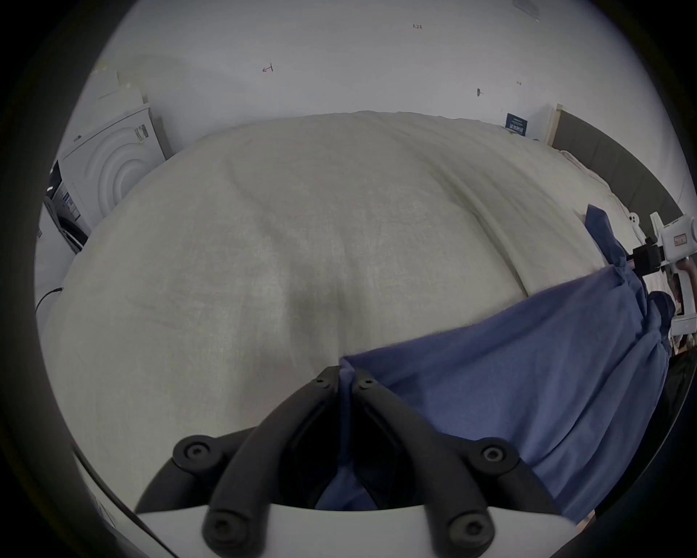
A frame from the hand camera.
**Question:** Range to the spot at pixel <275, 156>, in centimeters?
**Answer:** ~28.4 centimeters

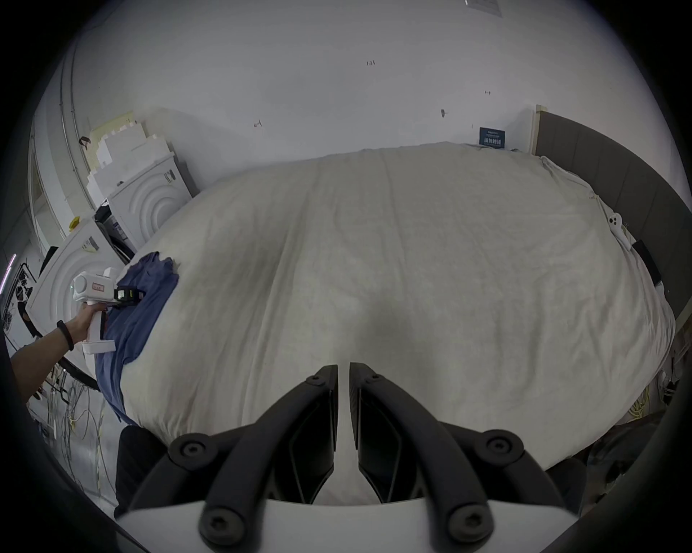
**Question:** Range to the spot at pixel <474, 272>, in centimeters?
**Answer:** ~27.5 centimeters

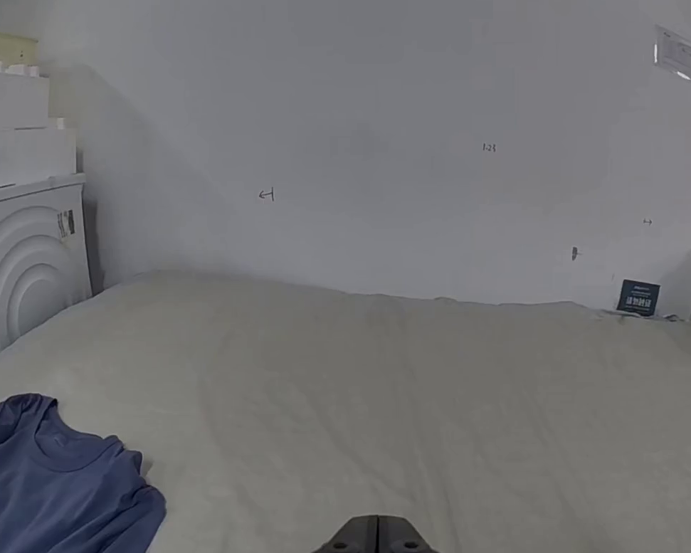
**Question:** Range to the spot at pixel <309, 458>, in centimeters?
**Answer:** ~46.7 centimeters

